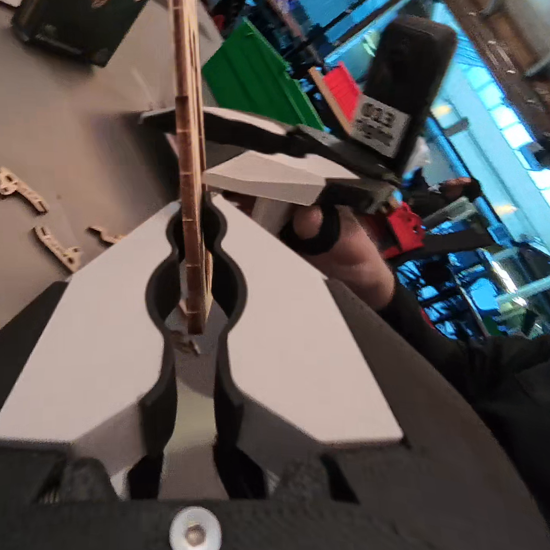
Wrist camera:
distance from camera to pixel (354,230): 30 cm
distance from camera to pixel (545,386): 37 cm
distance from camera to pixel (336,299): 9 cm
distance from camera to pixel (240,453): 29 cm
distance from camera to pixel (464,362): 44 cm
